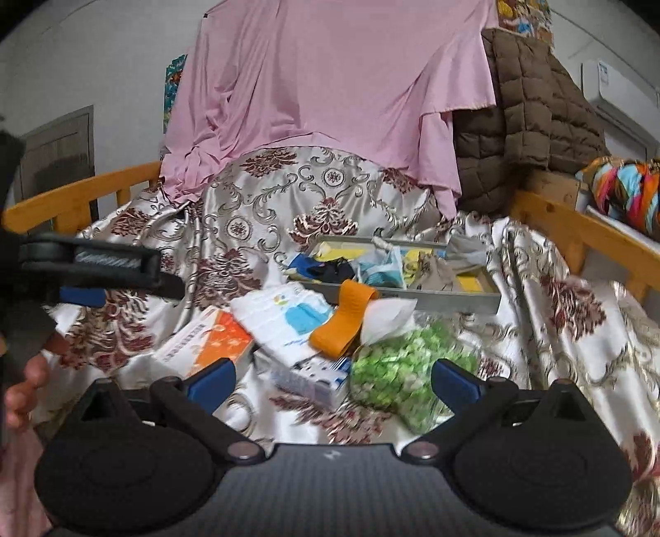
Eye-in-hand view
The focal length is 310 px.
Prompt: What distance is there between pixel (81, 176) and pixel (465, 319)? Report lengths in centimetres. Just the number.
Response: 179.8

Prompt: depth of pixel (500, 120)
Report lengths in centimetres. Just the number.
Response: 68.1

Prompt: Please compare pixel (465, 319) and pixel (411, 315) and say which is nearer to the camera.
Response: pixel (411, 315)

Prompt: how far away is pixel (392, 57) from the camera in this shot
Report lengths in centimetres. Just the number.
Response: 90.7

Prompt: distance camera pixel (373, 375)
Report lengths in centimetres. Just the number.
Response: 30.1

Prompt: please estimate depth for pixel (81, 176)
Report lengths in centimetres. Just the number.
Response: 112.6

